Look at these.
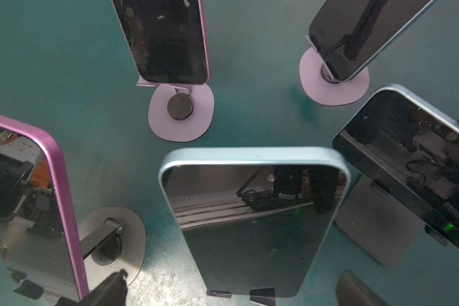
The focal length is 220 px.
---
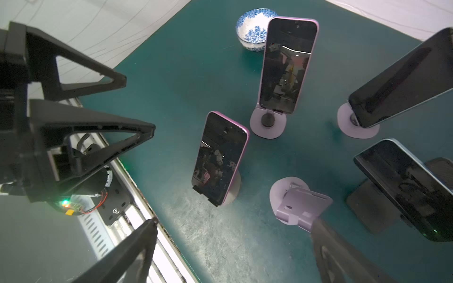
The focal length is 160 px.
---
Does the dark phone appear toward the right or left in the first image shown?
Left
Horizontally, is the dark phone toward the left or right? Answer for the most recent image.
Right
